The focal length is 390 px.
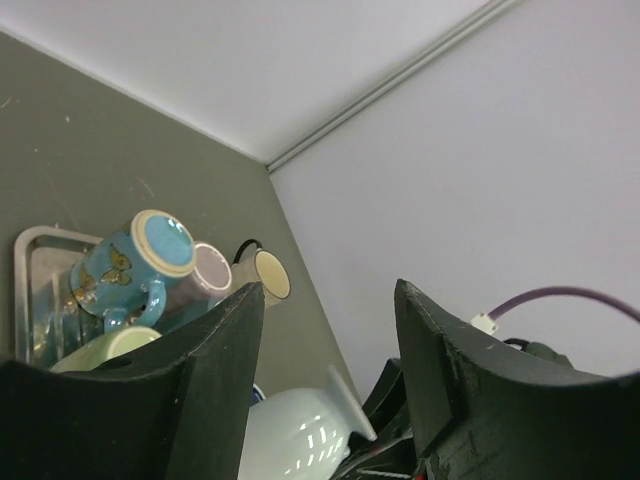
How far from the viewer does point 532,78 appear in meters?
0.85

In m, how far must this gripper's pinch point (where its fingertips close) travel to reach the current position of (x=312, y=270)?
0.88

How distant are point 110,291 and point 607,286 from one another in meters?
0.83

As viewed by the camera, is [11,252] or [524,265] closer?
[11,252]

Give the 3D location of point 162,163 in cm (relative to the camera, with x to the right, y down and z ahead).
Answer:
(-28.4, -13.5, 68.0)

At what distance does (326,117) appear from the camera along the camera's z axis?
1.04m

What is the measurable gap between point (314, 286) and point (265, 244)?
0.584 ft

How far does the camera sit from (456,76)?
92.6cm

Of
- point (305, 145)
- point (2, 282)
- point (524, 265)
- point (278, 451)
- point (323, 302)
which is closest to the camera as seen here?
point (278, 451)

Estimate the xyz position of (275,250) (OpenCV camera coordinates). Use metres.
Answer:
(-0.111, 0.022, 0.874)

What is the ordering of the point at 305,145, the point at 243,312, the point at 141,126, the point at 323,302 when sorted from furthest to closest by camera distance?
1. the point at 305,145
2. the point at 323,302
3. the point at 141,126
4. the point at 243,312

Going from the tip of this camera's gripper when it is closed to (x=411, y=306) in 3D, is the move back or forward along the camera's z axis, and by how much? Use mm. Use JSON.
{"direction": "back", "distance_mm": 33}

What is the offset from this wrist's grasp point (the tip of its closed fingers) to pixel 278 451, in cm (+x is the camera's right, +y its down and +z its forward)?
(-3.1, 11.7, 10.2)

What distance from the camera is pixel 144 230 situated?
0.40 metres

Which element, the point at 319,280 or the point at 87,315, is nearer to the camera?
the point at 87,315

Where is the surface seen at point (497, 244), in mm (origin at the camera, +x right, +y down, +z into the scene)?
(370, 8, 835)

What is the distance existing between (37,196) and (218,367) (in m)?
0.47

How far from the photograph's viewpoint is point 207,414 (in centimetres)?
8.4

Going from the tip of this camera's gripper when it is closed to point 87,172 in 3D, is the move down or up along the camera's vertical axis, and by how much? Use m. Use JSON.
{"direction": "up", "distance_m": 0.111}

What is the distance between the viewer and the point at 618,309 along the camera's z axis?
72.5cm

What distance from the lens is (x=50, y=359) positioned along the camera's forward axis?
37.1cm

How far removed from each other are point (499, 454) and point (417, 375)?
0.153 ft

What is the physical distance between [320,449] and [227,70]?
73.3 cm

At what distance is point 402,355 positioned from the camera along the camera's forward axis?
130 millimetres

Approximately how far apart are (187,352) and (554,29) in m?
1.05

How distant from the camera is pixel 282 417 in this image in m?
0.26

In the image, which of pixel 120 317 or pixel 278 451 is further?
pixel 120 317
